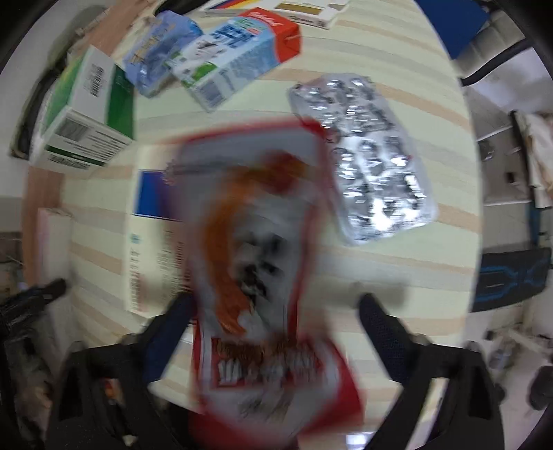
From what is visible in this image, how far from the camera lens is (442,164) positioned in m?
0.10

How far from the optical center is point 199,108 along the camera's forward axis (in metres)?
0.12

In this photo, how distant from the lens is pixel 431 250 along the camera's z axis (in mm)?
106

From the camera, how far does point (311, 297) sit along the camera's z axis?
0.11 m

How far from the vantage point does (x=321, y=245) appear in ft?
0.37

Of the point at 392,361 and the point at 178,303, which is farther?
the point at 178,303

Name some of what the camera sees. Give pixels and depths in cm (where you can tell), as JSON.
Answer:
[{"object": "silver blister pack", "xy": [366, 163], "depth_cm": 10.9}, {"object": "blue bag", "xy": [159, 45]}, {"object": "milk carton", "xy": [235, 52]}]

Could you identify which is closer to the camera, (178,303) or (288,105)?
(178,303)

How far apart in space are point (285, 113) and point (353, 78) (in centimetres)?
5.7

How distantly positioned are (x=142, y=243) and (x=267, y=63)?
0.14 metres

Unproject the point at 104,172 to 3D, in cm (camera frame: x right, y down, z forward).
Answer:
(-14.2, -5.3, 13.1)

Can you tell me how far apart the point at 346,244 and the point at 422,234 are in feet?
0.17

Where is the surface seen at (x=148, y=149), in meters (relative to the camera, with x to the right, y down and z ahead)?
(-0.090, -0.062, 0.124)

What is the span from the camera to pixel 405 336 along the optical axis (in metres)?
0.06

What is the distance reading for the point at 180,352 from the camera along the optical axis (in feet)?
0.41

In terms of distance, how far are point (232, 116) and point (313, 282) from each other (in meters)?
0.11

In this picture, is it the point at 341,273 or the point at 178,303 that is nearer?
the point at 178,303

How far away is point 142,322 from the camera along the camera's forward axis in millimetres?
128
